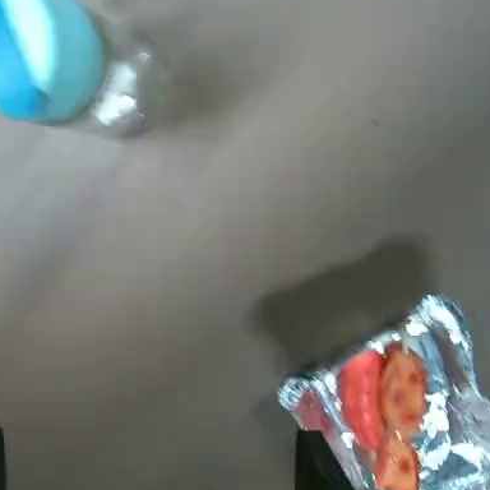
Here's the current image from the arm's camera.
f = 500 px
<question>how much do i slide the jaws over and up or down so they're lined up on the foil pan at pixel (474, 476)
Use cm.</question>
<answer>right: 26.9 cm / down: 16.5 cm</answer>
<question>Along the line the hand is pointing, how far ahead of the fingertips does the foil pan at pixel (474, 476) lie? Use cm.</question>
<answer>about 27.1 cm</answer>
